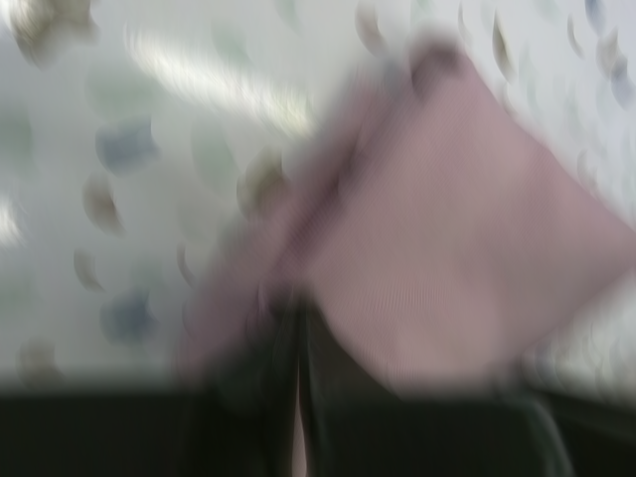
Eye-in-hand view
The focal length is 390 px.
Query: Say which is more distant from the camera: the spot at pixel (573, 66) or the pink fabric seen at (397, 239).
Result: The spot at pixel (573, 66)
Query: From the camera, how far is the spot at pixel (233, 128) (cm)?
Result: 12.9 cm
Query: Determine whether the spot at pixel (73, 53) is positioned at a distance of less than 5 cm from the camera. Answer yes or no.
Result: No
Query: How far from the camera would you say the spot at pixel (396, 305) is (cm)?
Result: 17.1 cm
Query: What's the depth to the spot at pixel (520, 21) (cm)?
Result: 17.3 cm
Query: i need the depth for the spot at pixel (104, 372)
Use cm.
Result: 13.3 cm
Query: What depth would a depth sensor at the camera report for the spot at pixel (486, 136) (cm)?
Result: 14.6 cm
